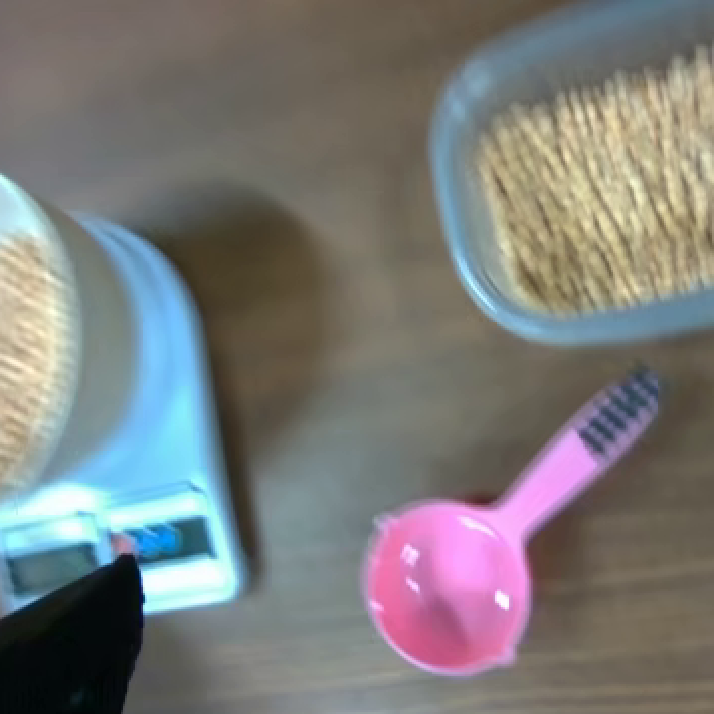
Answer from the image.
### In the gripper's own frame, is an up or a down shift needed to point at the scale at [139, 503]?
down

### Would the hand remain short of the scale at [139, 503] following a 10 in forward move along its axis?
No.

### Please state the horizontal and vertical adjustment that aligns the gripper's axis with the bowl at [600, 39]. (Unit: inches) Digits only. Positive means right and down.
(+2.1, -3.1)

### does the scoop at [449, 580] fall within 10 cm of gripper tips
No.

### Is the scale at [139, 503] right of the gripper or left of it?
left

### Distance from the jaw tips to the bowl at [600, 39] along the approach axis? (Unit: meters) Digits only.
0.202

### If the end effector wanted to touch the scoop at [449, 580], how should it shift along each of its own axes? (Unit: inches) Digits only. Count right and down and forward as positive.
(-0.2, +5.7, +6.2)

